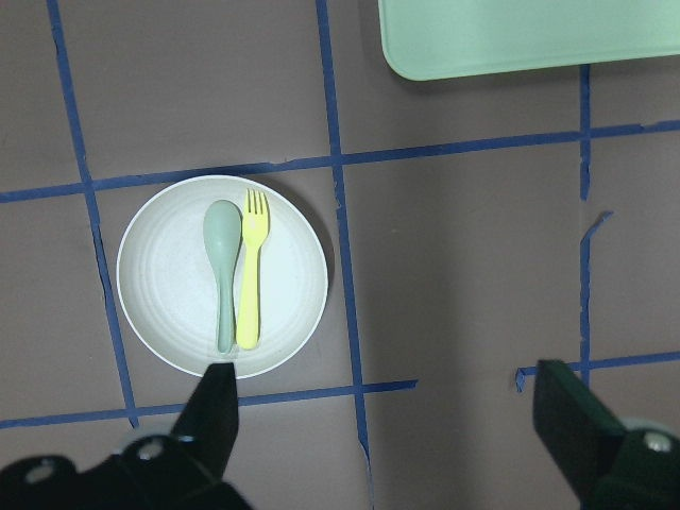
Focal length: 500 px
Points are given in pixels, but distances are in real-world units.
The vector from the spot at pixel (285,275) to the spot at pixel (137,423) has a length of 0.231 m.
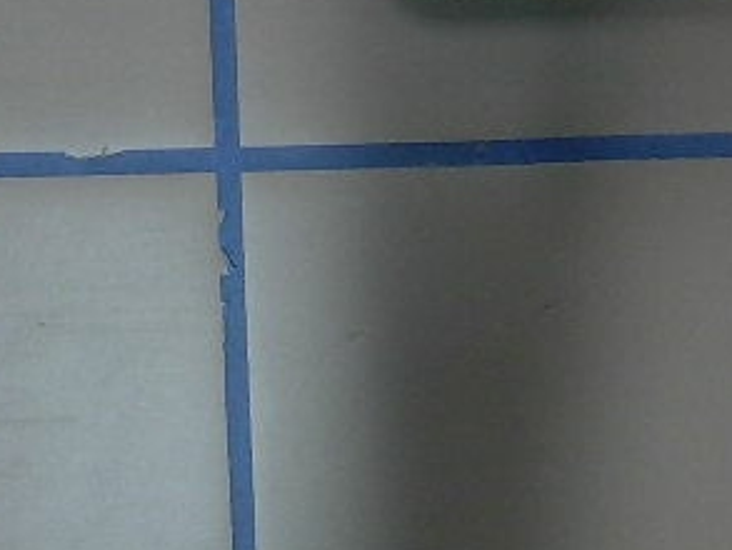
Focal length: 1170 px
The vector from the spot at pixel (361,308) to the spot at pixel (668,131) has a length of 0.143 m.
